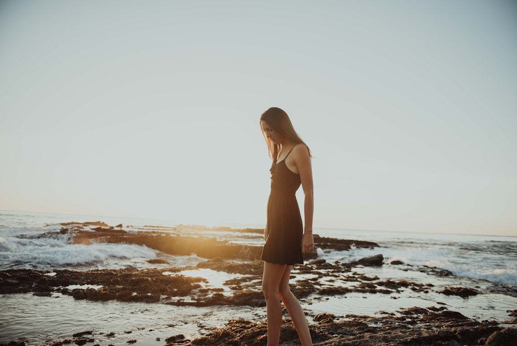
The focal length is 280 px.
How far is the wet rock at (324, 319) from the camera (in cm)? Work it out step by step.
Edges: (313, 319), (336, 317)
Physical size ≈ 41.0 cm
Apparent size = √((336 - 313)² + (319 - 317)²) = 23 px
Depth = focal length × physical size / apparent size = 280 × 41.0 / 23 = 499.1 cm
